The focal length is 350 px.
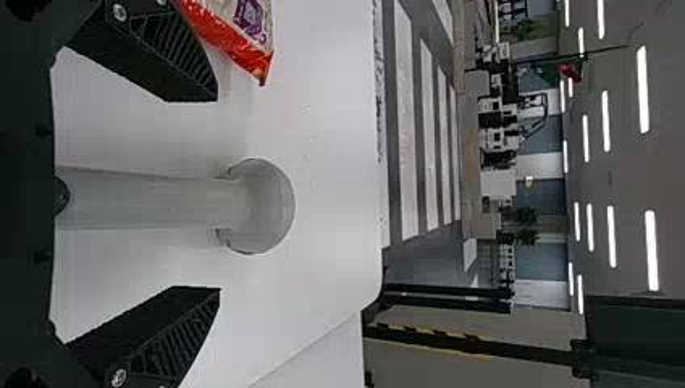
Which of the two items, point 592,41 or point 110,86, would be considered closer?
point 110,86

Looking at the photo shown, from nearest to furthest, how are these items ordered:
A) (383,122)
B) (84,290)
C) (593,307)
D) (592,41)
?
(84,290) → (593,307) → (383,122) → (592,41)

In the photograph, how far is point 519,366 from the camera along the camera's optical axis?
1.858 meters

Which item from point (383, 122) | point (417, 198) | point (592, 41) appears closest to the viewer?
point (383, 122)

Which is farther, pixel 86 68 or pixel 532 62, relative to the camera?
pixel 532 62

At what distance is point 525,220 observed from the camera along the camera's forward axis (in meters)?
13.763

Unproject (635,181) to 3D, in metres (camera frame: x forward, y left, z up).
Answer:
(5.628, -4.656, 0.171)

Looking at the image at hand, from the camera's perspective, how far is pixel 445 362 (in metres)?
2.006

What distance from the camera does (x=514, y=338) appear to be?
2089 mm

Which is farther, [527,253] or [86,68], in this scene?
[527,253]

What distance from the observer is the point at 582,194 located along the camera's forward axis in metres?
10.077

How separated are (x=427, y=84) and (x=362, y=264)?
13.373 ft

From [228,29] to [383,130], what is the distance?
2.614 metres

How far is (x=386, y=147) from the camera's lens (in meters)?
2.881

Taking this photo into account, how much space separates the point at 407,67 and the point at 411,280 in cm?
211.2

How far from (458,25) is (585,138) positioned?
18.300 feet

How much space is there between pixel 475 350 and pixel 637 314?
0.554 meters

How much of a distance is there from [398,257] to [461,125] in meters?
4.284

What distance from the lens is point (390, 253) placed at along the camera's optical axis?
2.845 meters

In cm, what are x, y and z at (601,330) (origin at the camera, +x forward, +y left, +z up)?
(121.5, -88.7, -48.3)

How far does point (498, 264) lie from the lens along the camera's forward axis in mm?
13516

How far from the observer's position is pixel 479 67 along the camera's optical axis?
21.634ft

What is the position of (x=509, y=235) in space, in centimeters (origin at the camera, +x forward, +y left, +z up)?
(1404.8, -649.1, -172.0)
